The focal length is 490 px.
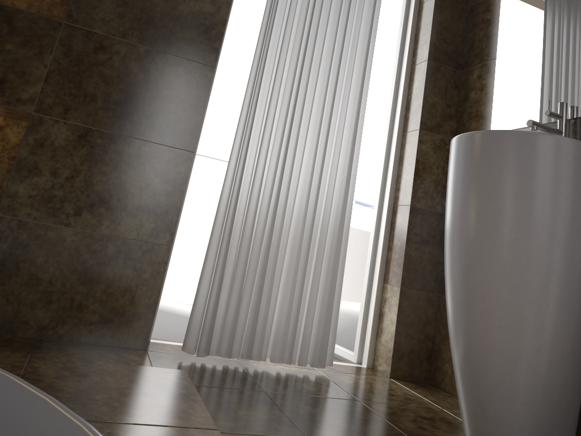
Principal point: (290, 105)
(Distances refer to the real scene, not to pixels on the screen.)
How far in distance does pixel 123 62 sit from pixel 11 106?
1.35ft

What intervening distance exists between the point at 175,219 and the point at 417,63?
141cm

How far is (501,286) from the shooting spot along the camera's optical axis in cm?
139

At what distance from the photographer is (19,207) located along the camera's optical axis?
1659 mm

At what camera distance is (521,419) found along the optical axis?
1339 millimetres

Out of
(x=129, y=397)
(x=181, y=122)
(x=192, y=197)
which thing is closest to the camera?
(x=129, y=397)

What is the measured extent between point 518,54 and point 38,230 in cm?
200

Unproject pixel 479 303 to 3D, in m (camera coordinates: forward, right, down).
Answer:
(1.42, 0.55, 0.58)

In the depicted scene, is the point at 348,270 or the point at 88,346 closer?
the point at 88,346

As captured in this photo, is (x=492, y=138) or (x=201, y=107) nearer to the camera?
(x=492, y=138)

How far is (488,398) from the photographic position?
1375mm

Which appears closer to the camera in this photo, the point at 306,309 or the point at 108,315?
the point at 108,315

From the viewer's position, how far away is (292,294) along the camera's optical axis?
6.17 feet

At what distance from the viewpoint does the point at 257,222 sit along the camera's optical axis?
190 cm

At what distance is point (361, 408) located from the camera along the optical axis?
154 cm

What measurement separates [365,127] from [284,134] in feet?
2.54

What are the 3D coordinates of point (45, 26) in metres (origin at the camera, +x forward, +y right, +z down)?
(1.80, -0.90, -0.29)

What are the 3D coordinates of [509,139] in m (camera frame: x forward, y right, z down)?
(1.49, 0.67, 0.10)

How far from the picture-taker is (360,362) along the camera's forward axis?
7.21 ft

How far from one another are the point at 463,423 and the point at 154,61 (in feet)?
5.25

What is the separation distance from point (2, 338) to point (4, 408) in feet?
3.70

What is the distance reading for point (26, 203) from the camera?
1669mm

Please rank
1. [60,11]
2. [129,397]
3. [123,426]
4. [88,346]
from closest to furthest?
1. [123,426]
2. [129,397]
3. [88,346]
4. [60,11]
